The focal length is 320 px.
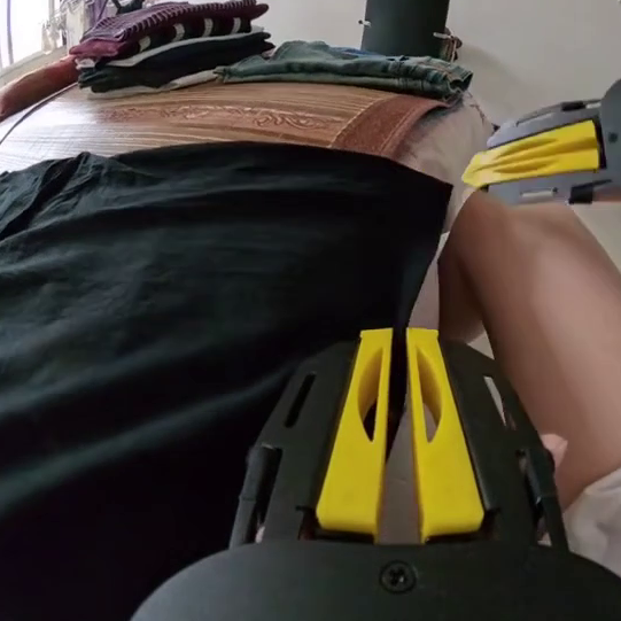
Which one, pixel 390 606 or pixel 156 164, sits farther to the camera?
pixel 156 164

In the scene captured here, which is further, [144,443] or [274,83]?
[274,83]

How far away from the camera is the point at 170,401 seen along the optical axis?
0.192 metres

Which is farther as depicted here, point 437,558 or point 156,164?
point 156,164

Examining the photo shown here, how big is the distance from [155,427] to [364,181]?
0.952 ft

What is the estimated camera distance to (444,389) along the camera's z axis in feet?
0.282

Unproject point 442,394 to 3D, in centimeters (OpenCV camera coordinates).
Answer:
(3.7, 2.4, 8.5)

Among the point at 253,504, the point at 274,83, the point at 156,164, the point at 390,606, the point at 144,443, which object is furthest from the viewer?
the point at 274,83

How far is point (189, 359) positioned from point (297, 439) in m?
0.148

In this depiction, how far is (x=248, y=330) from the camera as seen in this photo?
0.730 feet

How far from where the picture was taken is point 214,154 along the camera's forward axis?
404 mm

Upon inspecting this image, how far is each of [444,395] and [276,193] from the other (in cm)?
28.0

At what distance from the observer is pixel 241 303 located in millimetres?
237

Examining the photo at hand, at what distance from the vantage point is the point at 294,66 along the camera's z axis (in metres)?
0.646

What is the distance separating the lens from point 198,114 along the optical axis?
1.797ft

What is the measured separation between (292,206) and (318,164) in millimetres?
81

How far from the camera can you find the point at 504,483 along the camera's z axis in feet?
0.188

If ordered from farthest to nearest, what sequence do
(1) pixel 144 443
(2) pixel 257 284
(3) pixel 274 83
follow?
(3) pixel 274 83 → (2) pixel 257 284 → (1) pixel 144 443

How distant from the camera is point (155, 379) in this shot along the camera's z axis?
19.9 centimetres

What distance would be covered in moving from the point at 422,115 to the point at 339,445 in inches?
25.08

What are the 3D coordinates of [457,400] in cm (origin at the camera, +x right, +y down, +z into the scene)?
(4.0, 2.5, 8.2)

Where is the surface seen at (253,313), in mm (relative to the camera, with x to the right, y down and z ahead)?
(-41, 2, 231)

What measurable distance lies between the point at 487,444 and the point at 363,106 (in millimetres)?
589
